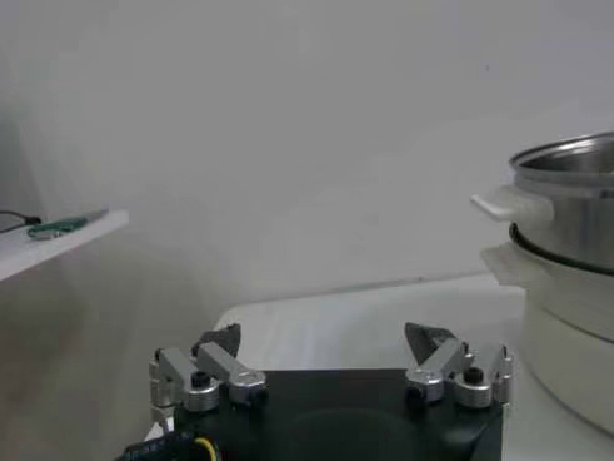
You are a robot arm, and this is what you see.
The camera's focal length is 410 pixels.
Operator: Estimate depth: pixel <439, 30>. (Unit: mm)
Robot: 614 millimetres.
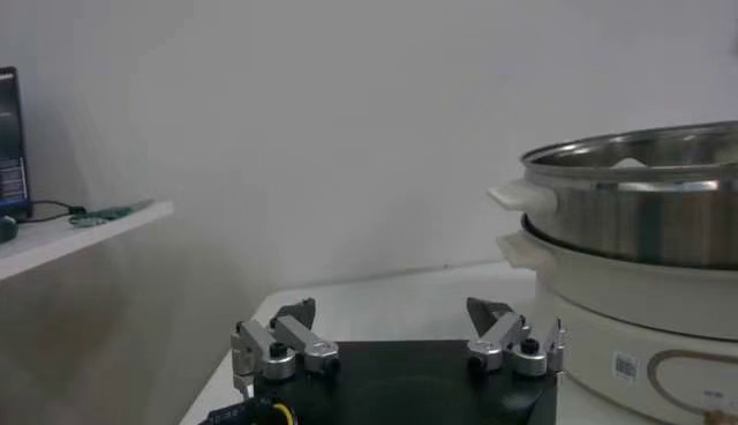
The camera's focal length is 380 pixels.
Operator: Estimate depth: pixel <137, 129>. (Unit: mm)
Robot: 694 millimetres.
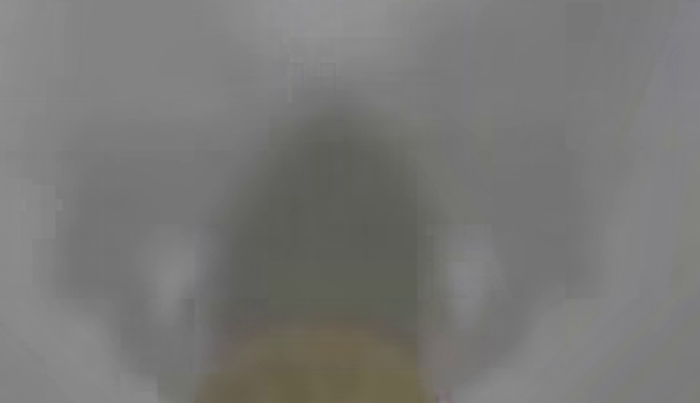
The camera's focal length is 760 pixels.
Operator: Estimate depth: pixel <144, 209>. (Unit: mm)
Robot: 247 millimetres.
